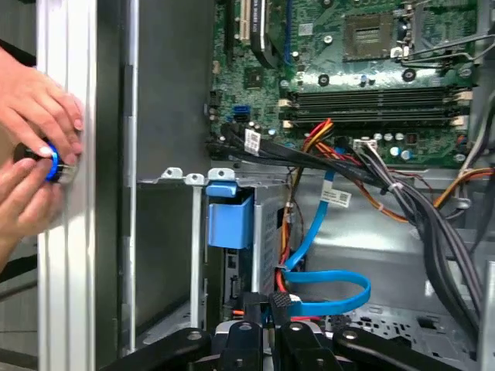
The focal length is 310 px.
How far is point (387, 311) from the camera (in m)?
0.301
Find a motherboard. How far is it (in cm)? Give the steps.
Location: (363, 65)
Edges: (213, 84), (475, 84)
Apparent span = 475 - 213 = 262 px
Actual span: about 24.3 cm
Distance = focal length * actual span / apparent span = 310 * 24.3 / 262 = 28.8 cm
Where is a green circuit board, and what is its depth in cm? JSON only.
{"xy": [322, 25], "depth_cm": 29.6}
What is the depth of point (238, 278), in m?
0.189
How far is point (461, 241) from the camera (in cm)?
19.8
